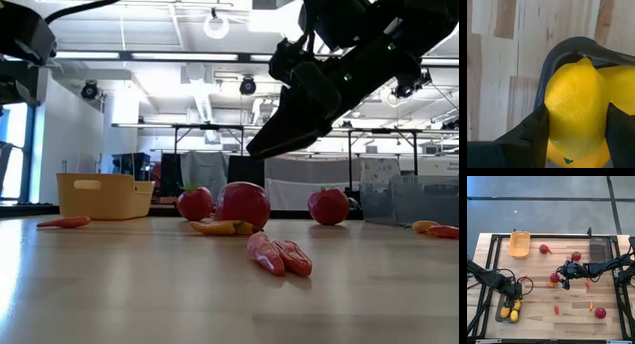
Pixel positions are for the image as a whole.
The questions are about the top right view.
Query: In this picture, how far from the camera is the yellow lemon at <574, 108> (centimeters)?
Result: ~9.1 cm
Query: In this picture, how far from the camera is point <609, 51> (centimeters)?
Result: ~16.2 cm
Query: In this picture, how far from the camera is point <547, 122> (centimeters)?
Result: ~9.3 cm
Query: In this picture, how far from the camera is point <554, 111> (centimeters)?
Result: ~9.4 cm
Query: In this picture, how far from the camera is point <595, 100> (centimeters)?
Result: ~8.9 cm
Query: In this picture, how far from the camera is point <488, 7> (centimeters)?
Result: ~16.2 cm
